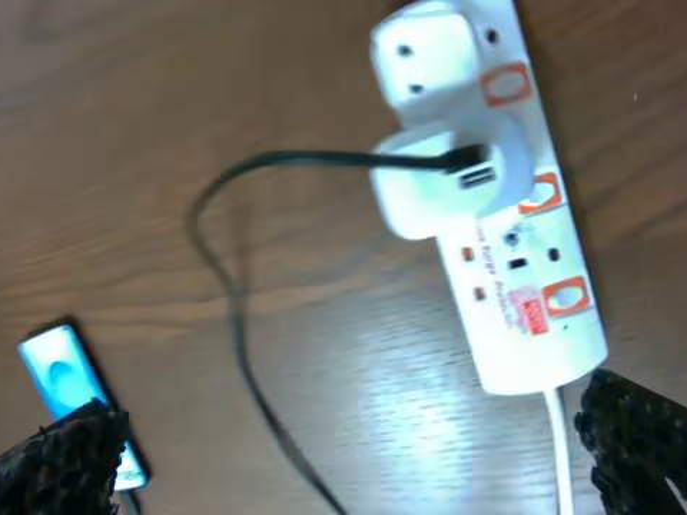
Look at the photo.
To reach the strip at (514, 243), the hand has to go right.
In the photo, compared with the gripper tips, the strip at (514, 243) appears higher.
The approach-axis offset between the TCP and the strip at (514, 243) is 5.7 in.
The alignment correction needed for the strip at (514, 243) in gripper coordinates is 3.6 in right and 0.8 in down.
